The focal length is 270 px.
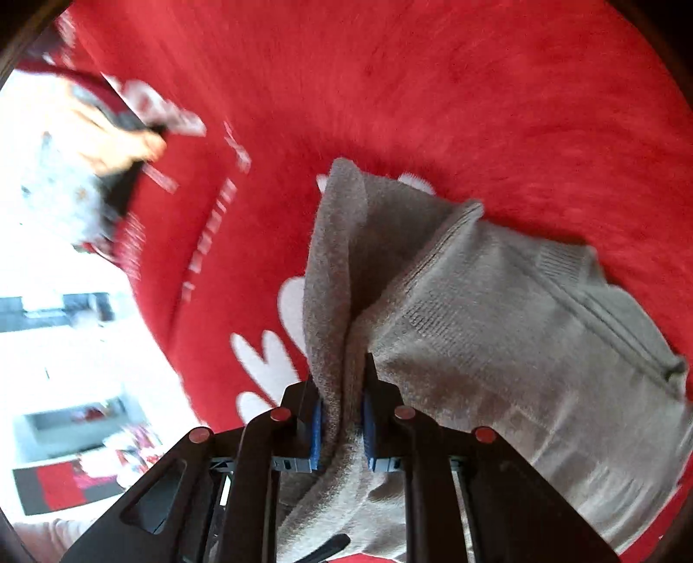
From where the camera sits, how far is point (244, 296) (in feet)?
0.92

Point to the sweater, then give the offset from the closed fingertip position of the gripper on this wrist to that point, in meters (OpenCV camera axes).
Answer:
[498,329], offset (0.093, -0.015, 0.008)

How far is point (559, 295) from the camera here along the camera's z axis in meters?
0.12

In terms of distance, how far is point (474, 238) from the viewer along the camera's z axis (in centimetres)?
13.9

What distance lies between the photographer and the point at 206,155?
37.1 cm

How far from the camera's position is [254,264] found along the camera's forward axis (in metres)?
0.28

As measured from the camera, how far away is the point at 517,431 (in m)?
0.13

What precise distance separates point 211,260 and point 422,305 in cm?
29.6

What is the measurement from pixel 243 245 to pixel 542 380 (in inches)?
12.30

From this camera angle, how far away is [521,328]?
13.4 cm

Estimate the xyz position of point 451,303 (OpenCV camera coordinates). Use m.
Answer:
(0.063, 0.005, 0.140)

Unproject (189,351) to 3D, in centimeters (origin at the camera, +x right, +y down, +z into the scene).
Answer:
(-23.0, 8.7, 35.5)

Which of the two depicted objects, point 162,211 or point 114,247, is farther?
point 114,247

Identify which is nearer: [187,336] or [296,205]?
[296,205]

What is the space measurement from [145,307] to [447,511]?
25.13 inches

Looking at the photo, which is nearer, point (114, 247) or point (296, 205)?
point (296, 205)

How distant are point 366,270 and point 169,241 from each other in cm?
42.7

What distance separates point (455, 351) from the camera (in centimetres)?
13.9

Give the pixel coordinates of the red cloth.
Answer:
[433, 87]
